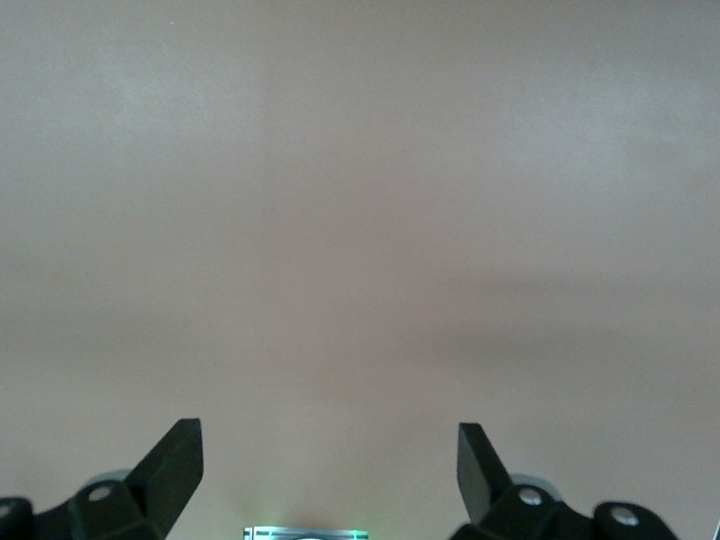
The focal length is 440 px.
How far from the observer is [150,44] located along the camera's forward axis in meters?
0.514

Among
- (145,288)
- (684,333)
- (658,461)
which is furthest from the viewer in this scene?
(658,461)

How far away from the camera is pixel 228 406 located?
628mm

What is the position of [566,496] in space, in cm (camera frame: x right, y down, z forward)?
(32.3, 35.7, 68.4)

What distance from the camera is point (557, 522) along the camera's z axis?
98 mm

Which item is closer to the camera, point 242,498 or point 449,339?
point 449,339

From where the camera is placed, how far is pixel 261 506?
0.672 meters

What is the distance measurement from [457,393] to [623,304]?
0.267 metres

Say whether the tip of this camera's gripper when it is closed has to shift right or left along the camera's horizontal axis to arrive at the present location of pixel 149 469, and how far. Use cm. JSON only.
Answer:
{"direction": "left", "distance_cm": 4.6}

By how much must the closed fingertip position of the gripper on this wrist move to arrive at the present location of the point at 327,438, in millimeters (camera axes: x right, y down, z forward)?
(-41, 188, 483)

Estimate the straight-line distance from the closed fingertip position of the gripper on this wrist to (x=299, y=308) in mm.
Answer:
441

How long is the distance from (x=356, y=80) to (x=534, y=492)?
51.7cm

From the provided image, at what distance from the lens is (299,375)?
0.621 m

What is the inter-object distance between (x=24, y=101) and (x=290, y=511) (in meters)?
0.671

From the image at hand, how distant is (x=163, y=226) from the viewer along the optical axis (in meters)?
0.566

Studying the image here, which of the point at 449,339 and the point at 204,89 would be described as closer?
the point at 204,89

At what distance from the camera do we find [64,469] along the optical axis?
0.645 metres

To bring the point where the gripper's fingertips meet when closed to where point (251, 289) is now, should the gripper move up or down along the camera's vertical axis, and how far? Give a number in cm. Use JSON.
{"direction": "up", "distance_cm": 3.5}

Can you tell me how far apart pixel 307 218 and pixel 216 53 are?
225mm

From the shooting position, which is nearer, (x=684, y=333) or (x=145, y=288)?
(x=145, y=288)

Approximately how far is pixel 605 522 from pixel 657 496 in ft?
2.585

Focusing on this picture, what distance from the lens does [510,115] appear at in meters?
0.546

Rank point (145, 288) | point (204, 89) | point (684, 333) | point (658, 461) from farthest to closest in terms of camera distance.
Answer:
point (658, 461)
point (684, 333)
point (145, 288)
point (204, 89)

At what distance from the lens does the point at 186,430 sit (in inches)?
5.45

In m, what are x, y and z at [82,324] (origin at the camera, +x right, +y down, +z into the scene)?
(-0.385, 0.073, 0.592)

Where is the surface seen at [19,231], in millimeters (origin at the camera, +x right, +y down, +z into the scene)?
(-446, -53, 560)

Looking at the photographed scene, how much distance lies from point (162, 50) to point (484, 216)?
448mm
